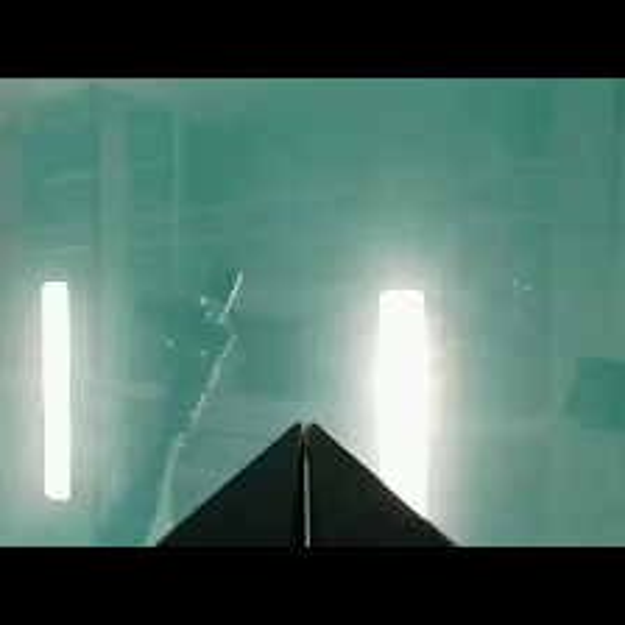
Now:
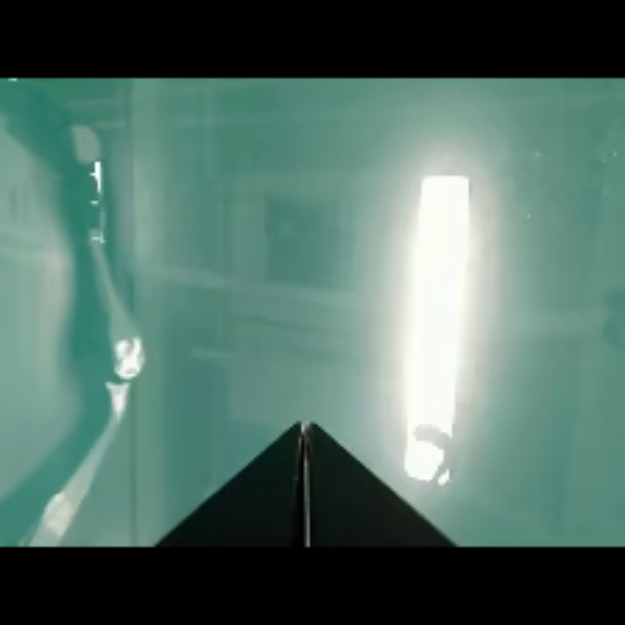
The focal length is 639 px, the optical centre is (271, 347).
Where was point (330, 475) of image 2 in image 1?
on the gripper
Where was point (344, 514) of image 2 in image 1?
on the gripper
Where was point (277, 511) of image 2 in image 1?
on the gripper
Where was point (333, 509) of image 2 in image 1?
on the gripper
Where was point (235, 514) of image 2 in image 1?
on the gripper
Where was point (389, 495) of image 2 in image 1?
on the gripper
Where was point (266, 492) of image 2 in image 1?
on the gripper
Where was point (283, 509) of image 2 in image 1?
on the gripper
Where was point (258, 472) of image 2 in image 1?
on the gripper
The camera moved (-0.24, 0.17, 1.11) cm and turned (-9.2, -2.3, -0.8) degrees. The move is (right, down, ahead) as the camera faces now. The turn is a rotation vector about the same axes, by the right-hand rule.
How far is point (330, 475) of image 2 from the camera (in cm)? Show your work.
Match in image 1: it moves with the camera, so can't triangulate
Estimated depth ≈ 13.2 cm
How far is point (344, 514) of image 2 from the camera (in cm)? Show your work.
Match in image 1: it moves with the camera, so can't triangulate
Estimated depth ≈ 11.4 cm
